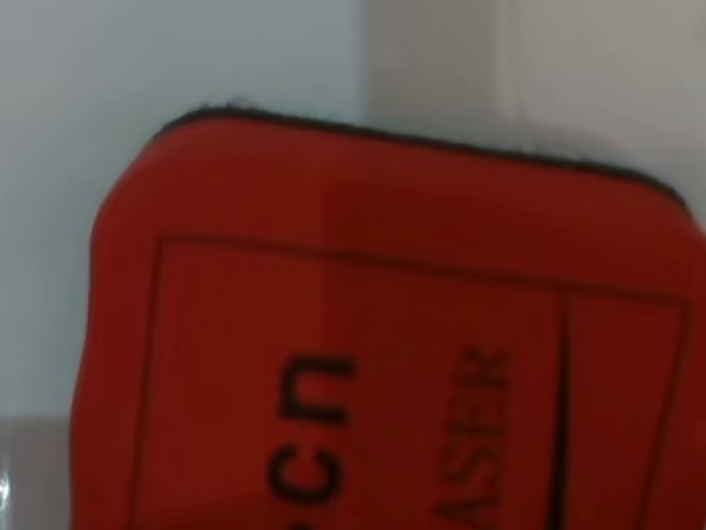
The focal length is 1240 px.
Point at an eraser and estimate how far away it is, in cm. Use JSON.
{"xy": [391, 494], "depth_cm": 11.2}
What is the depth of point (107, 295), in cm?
10.8
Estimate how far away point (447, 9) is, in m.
0.116
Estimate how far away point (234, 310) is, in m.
0.108
